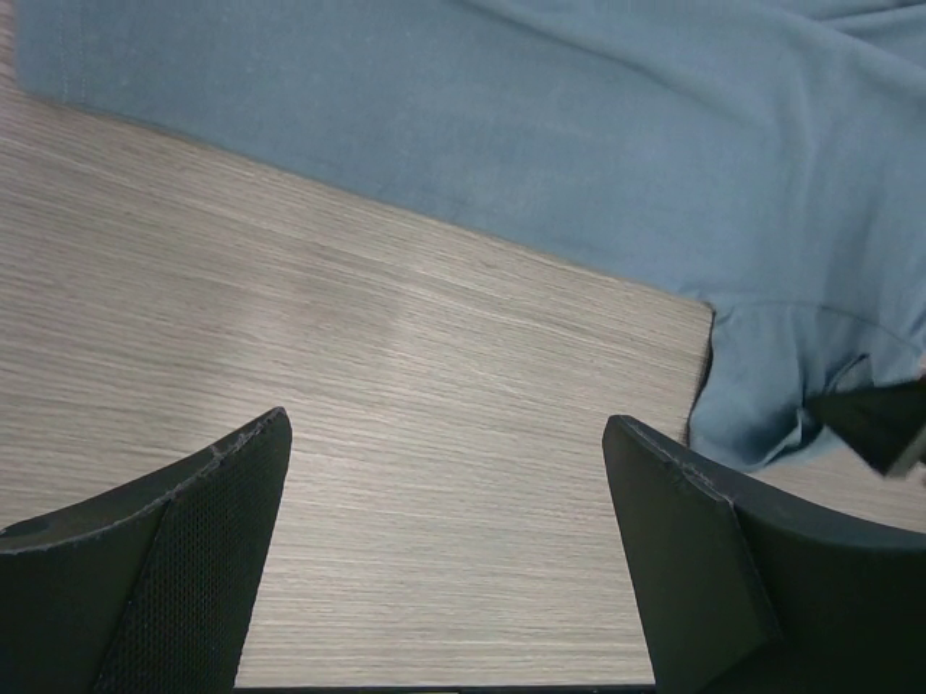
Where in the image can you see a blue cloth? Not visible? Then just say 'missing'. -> (579, 130)
